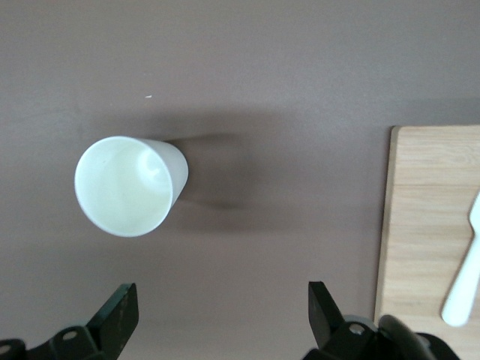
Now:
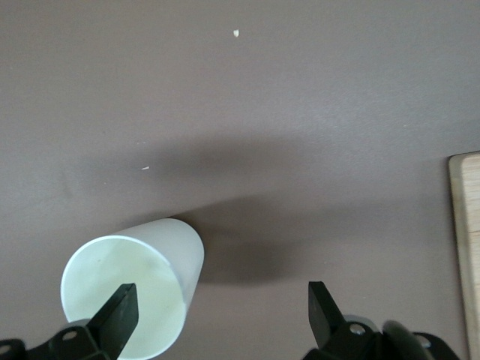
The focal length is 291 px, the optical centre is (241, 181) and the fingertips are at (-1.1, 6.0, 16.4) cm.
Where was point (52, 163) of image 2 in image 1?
[66, 79]
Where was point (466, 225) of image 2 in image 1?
[393, 179]
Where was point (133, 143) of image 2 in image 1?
[140, 73]
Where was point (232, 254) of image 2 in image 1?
[211, 179]
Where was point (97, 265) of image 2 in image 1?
[102, 166]
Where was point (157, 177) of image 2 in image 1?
[157, 106]
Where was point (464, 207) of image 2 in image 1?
[394, 165]
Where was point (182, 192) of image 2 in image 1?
[177, 122]
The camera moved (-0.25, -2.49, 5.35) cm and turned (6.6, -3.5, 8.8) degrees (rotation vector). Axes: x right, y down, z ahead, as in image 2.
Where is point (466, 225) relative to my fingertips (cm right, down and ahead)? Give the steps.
In image 1: (393, 179)
Lens distortion: small
With the camera's turn undone = (393, 179) rotated by (-6.6, 3.5, -8.8) degrees = (417, 187)
Parallax in x = 417 - 466 = -49 px
Pixels from centre = 417 - 241 = 176 px
Depth = (focal length · move right - pixels from centre · move ahead) / parallax = (291 · (-0.25) - 176 · 5.35) / (-49) = (-72.75 - 941.6) / (-49) = -1014.35 / (-49) = 20.7 cm
Right of the camera ≈ 16.2 cm
Down from the camera ≈ 3.2 cm
Offset = (right, down, depth) - fingertips = (16.2, 3.2, 20.7) - (-1.1, 6.0, 16.4) = (17.3, -2.8, 4.3) cm
If I closed now, would that point be between the fingertips? no
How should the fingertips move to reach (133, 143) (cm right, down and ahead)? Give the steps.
In image 1: (140, 73)
Lens distortion: small
With the camera's turn undone = (140, 73) rotated by (-6.6, 3.5, -8.8) degrees = (150, 126)
Parallax in x = 150 - 133 = 17 px
Pixels from centre = 150 - 241 = -91 px
Depth = (focal length · move right - pixels from centre · move ahead) / parallax = (291 · (-0.25) - (-91) · 5.35) / 17 = (-72.75 - (-486.85)) / 17 = 414.1 / 17 = 24.4 cm
Right of the camera = (x - centre x) · depth / focal length = (133 - 241) · 24.4 / 291 = -9.1 cm
Down from the camera = (y - centre y) · depth / focal length = (143 - 181) · 24.4 / 291 = -3.2 cm
Offset = (right, down, depth) - fingertips = (-9.1, -3.2, 24.4) - (-1.1, 6.0, 16.4) = (-8.0, -9.2, 8.0) cm
If I closed now, would that point be between the fingertips? no
